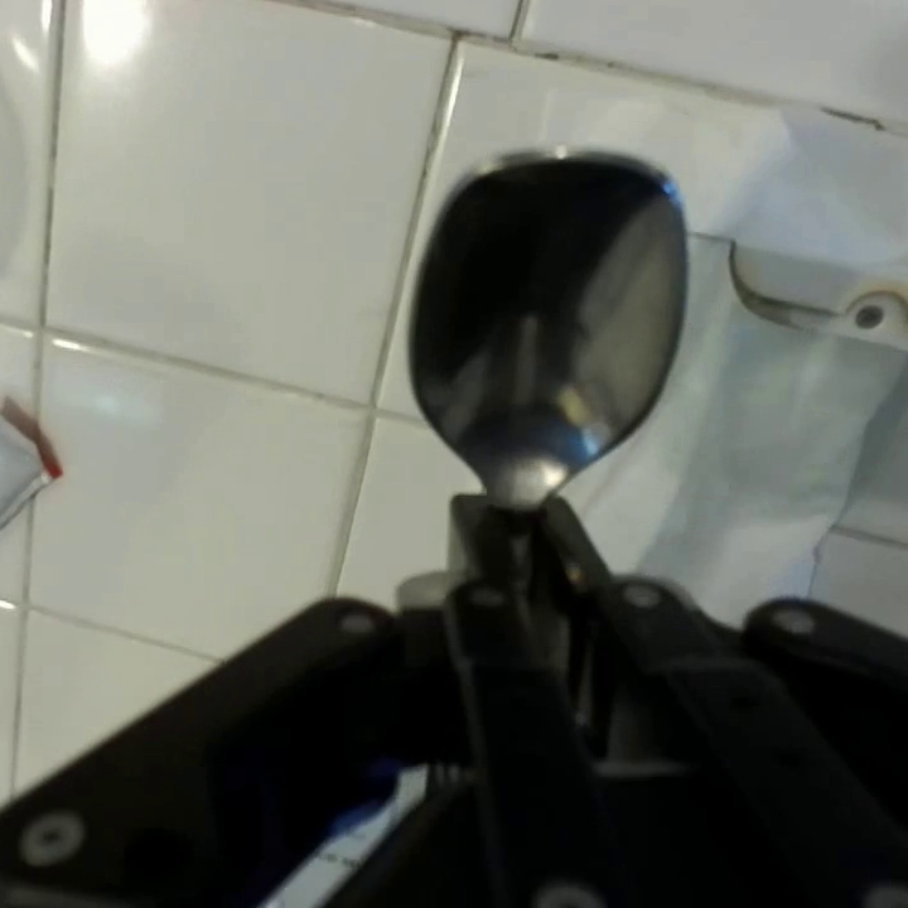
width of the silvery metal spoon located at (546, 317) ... 4.5 centimetres.
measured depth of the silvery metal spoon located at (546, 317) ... 15.4 centimetres.
